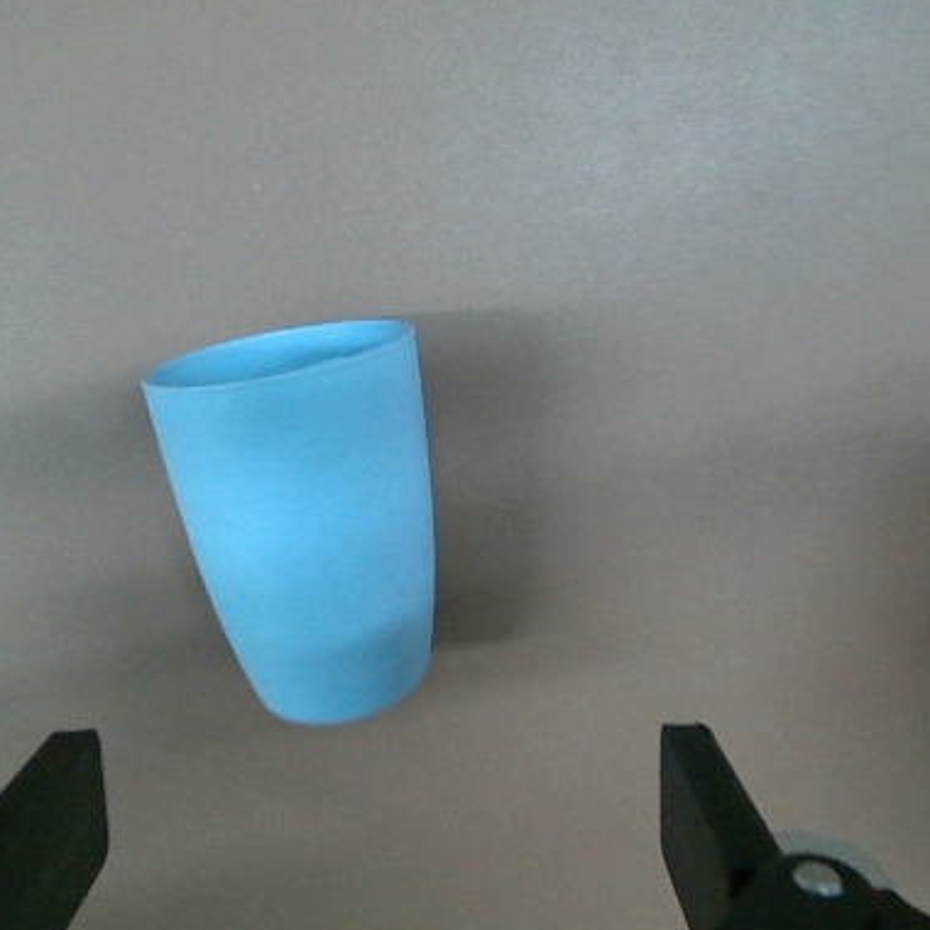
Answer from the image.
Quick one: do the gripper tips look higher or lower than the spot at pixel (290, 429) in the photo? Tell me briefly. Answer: The gripper tips are lower in the photo.
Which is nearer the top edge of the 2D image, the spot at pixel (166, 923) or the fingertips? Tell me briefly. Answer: The fingertips are nearer the top of the 2D image than the spot at pixel (166, 923).
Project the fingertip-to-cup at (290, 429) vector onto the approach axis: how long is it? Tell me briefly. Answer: 82 millimetres forward.
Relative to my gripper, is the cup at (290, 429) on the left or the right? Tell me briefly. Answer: The answer is left.
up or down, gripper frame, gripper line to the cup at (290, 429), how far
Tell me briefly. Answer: 44 millimetres up in the wrist view.
